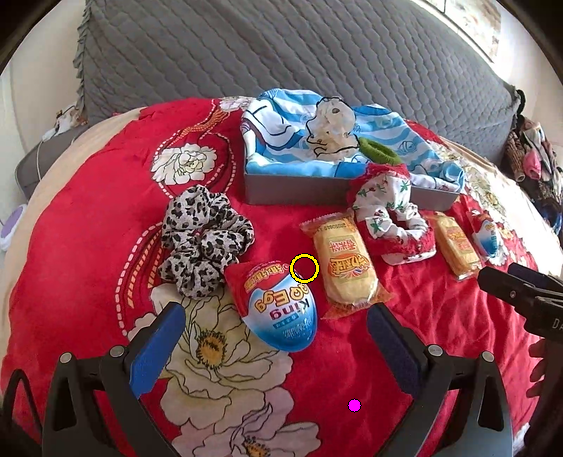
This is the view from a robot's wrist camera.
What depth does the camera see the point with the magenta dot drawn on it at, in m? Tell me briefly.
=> Estimated at 0.11 meters.
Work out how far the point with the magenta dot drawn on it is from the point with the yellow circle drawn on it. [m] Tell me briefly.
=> About 0.12 meters apart.
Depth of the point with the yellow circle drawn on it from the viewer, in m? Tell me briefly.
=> About 0.18 meters from the camera.
